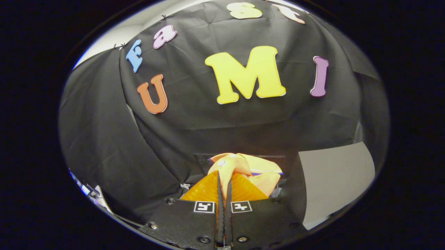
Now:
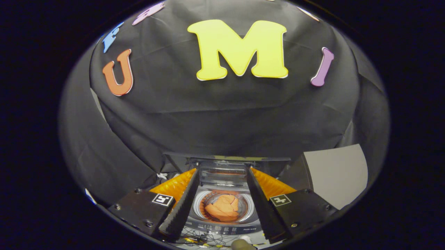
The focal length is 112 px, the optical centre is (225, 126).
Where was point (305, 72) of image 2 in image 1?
[303, 85]
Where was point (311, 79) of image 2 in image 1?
[310, 91]
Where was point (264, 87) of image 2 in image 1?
[270, 105]
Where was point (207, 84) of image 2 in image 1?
[225, 106]
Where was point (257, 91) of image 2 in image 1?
[265, 108]
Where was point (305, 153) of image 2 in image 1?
[300, 153]
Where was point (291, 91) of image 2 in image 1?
[293, 105]
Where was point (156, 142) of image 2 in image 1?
[184, 155]
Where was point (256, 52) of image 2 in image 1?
[257, 77]
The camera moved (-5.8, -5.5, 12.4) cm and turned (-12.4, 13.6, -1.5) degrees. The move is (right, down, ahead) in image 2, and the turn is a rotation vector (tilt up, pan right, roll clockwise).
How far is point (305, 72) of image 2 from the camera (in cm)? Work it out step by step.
Match in image 1: (303, 85)
Lens distortion: too large to triangulate
Depth by eye ≈ 34.8 cm
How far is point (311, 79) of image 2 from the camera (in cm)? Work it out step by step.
Match in image 1: (310, 91)
Lens distortion: too large to triangulate
Depth by eye ≈ 36.9 cm
